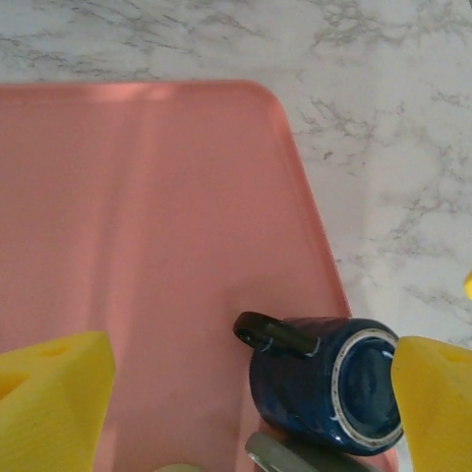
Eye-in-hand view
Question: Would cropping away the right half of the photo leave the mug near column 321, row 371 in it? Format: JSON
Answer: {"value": "no"}

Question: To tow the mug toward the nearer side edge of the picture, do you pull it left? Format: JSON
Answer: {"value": "no"}

